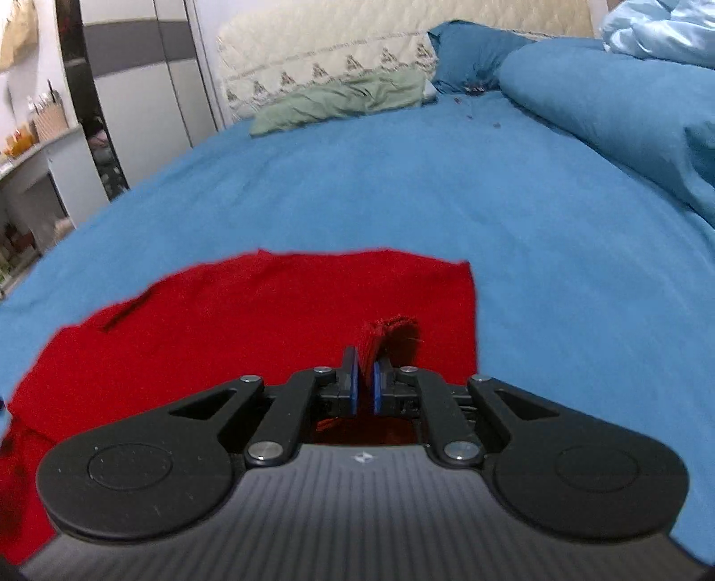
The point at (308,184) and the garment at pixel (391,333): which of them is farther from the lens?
the point at (308,184)
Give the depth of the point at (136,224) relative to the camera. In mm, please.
~547 millimetres
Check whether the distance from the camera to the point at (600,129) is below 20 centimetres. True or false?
false
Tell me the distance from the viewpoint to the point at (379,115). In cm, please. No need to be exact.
~91 centimetres
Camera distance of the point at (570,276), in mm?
~211 millimetres
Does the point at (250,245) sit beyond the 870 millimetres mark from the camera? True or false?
false
